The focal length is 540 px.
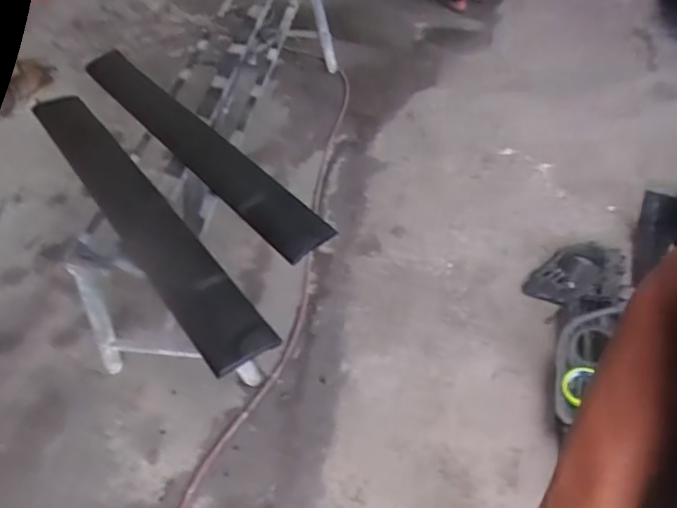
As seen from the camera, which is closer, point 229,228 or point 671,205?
point 671,205

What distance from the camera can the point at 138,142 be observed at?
2085 millimetres

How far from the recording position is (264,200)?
1240 millimetres

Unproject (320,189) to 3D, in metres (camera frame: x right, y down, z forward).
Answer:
(-0.065, -0.241, 2.012)

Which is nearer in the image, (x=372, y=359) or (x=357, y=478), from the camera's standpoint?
(x=357, y=478)

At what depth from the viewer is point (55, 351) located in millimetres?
1559

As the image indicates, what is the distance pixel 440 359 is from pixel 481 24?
6.147 feet

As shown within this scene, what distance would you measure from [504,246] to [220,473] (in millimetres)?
1052

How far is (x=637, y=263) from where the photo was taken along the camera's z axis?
156.8cm

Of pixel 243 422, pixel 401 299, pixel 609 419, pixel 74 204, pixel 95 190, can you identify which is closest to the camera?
pixel 609 419

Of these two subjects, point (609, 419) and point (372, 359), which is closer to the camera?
point (609, 419)

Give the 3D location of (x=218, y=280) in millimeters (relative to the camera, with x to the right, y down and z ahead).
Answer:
(-239, 52, 1078)

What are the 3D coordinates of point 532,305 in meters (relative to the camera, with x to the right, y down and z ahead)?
(0.556, 0.148, 1.551)

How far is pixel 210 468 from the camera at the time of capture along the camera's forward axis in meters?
1.367

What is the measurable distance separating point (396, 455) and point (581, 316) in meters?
0.580

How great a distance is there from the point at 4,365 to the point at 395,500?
1.140 m

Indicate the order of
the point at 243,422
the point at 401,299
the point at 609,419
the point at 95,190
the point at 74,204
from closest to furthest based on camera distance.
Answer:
the point at 609,419
the point at 95,190
the point at 243,422
the point at 401,299
the point at 74,204

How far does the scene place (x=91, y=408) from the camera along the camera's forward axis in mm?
1452

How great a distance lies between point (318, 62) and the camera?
2.516 m

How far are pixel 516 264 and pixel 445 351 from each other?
366 millimetres

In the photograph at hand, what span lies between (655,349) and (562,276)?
4.281 feet

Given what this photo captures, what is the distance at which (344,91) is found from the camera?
7.691 feet

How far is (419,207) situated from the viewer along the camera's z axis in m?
1.898
